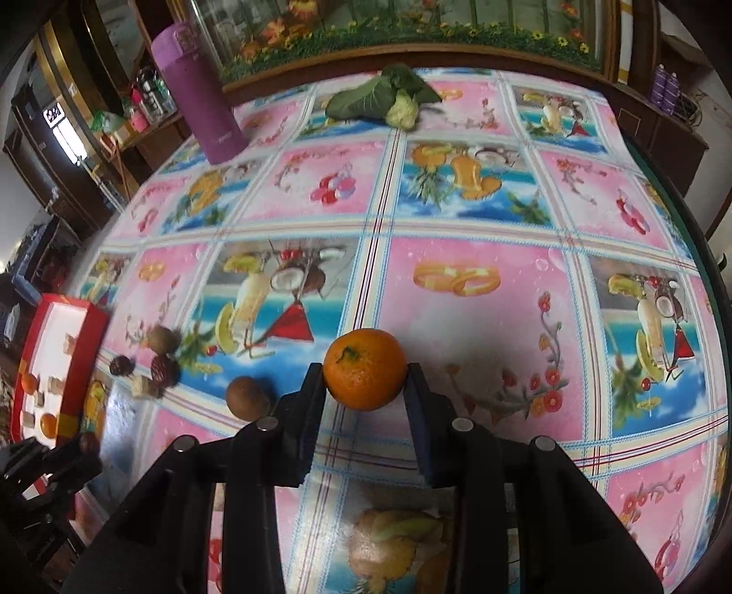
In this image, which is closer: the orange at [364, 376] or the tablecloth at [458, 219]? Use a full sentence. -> Between the orange at [364, 376] and the tablecloth at [458, 219], the one closer to the camera is the orange.
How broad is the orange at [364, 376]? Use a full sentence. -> The orange at [364, 376] is approximately 0.03 m in width.
